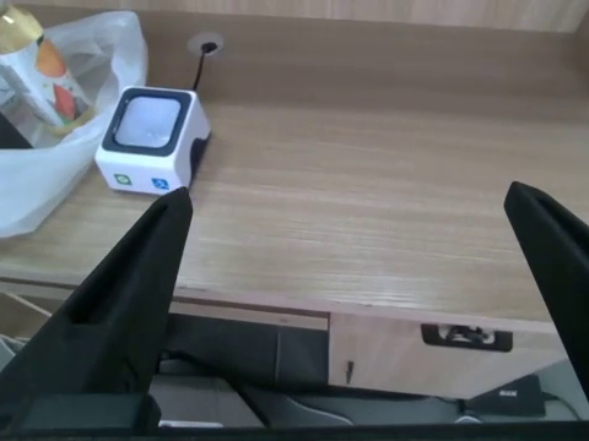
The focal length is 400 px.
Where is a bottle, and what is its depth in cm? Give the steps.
Position in the image: (4, 30)
Opposite edges: (3, 76), (47, 40)
Size in the image = sqrt((47 - 3)**2 + (76 - 40)**2) = 57 px
Actual size ~ 6.4 cm
Depth = focal length * actual size / size in the image = 400 * 6.4 / 57 = 44.9 cm
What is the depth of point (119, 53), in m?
0.518
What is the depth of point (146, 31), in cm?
64.9
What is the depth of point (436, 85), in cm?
57.7
